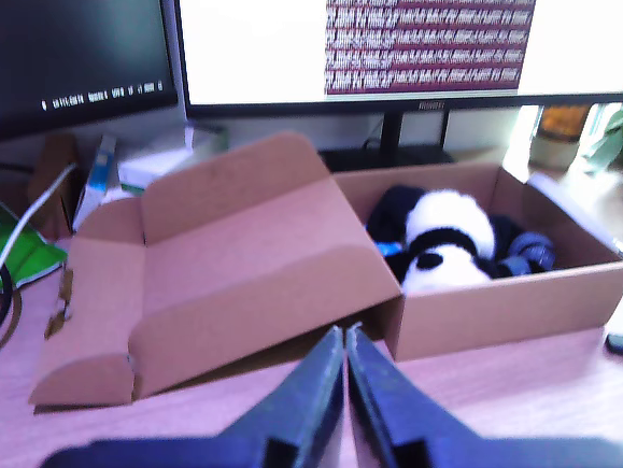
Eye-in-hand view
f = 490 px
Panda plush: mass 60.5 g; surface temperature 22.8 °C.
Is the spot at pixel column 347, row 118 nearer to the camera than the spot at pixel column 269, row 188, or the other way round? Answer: Pretty sure it's the spot at pixel column 269, row 188.
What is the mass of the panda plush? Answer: 60.5 g
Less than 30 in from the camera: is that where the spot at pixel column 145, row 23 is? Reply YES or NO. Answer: YES.
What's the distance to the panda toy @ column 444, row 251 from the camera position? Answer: 16.3 in or so.
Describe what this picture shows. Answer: A robot gripper's dark jaws point toward an open cardboard box holding a black-and-white panda plush and other items, on a desk with monitors behind it.
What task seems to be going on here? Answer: The gripper seems to be packing soft toys into a box or taking them out.
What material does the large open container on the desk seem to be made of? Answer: Brown cardboard
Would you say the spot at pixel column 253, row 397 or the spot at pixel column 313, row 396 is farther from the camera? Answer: It's the spot at pixel column 253, row 397.
